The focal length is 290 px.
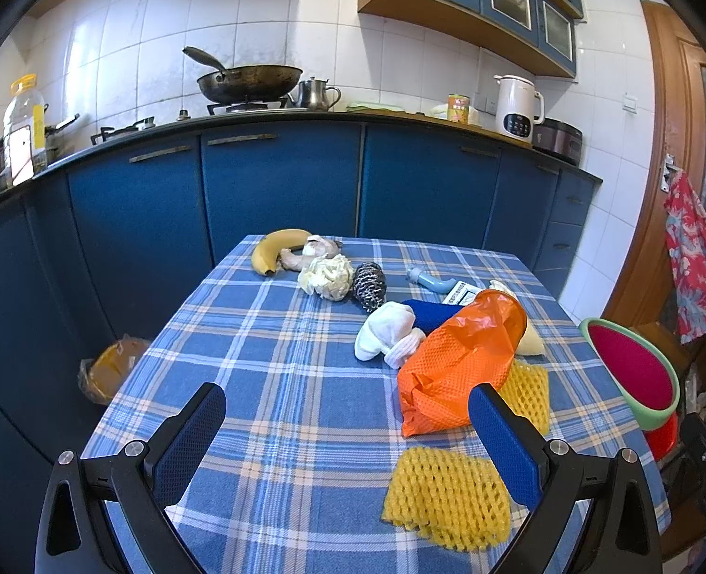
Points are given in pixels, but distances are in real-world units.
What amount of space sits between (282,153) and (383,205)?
0.296 m

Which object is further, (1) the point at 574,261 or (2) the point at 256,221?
(1) the point at 574,261

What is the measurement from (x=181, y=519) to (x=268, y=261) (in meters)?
0.332

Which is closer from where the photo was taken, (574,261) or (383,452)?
(383,452)

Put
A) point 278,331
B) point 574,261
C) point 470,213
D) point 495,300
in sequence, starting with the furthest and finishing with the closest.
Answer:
point 574,261, point 470,213, point 278,331, point 495,300

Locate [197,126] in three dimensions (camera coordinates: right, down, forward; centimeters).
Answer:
(-33.8, -35.8, 49.7)

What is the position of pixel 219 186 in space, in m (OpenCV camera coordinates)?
(-0.304, -0.234, 0.586)

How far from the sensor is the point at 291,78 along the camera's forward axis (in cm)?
67.1

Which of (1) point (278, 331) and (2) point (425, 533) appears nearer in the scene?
(2) point (425, 533)

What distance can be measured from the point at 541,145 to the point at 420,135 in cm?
89.7

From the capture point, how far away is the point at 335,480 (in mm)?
166

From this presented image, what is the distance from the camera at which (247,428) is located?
196 mm

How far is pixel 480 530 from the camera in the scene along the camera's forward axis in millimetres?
122

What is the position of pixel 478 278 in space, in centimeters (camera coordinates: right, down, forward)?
(20.0, -1.5, 43.1)

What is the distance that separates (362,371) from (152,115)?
1.210 metres

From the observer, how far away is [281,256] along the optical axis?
43.0cm

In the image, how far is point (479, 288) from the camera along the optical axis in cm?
39.9

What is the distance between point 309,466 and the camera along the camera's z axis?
0.573 feet

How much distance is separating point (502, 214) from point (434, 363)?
2.866ft

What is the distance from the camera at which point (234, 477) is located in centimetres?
15.8

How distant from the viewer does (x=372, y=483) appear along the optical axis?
0.544ft

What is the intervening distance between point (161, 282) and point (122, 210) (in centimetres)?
22.1

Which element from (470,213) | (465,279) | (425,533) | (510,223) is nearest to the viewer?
(425,533)
